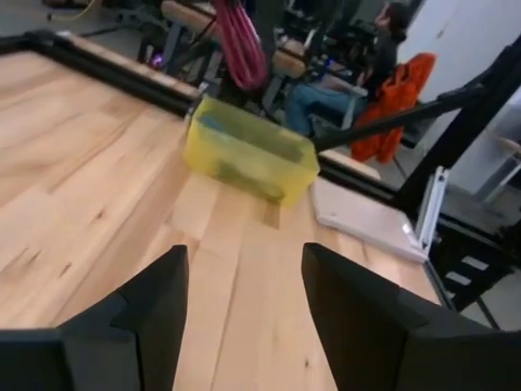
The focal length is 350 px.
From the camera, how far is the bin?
0.471 m.
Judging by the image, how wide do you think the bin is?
0.183 m.
